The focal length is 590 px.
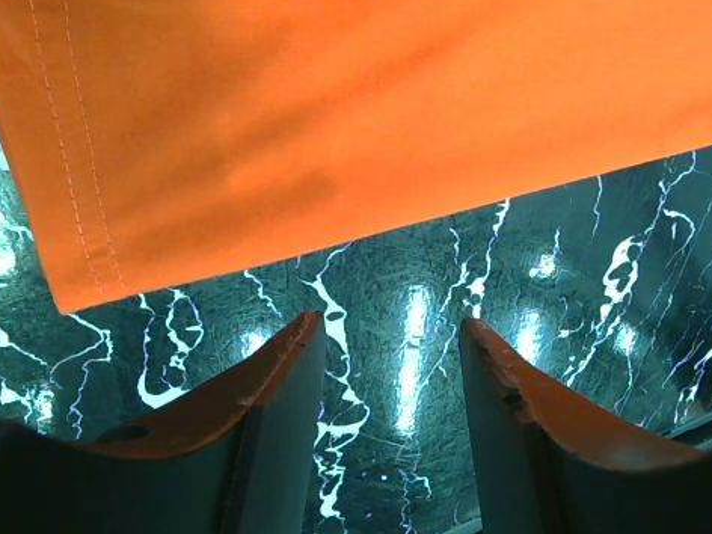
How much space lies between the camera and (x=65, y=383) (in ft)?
0.65

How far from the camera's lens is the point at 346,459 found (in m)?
0.29

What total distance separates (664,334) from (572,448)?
1.084ft

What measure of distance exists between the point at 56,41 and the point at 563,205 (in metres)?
0.19

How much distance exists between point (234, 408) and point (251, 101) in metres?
0.10

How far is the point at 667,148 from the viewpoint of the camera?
0.25 meters

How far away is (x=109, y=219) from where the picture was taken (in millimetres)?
163

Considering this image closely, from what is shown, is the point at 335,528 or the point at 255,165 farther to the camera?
the point at 335,528

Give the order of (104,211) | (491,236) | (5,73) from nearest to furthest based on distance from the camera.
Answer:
(5,73) → (104,211) → (491,236)

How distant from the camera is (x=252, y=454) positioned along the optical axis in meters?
0.07

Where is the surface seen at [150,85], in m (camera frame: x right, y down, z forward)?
(-0.051, -0.045, 0.149)

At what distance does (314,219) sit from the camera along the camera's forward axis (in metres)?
0.19

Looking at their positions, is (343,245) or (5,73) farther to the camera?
(343,245)

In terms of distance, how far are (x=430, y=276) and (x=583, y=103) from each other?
8.9cm

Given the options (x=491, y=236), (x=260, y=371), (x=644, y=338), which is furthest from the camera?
(x=644, y=338)

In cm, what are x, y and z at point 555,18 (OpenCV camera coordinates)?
(6.6, -8.2, 18.7)

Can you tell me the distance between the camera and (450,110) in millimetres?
191

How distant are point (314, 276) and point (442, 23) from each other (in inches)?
3.80

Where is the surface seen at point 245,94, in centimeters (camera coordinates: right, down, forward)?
(-3.0, -4.7, 16.0)

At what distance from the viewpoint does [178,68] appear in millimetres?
149

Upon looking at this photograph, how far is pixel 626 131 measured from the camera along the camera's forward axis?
231mm

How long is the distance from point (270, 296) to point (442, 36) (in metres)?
0.10

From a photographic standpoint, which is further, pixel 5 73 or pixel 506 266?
pixel 506 266
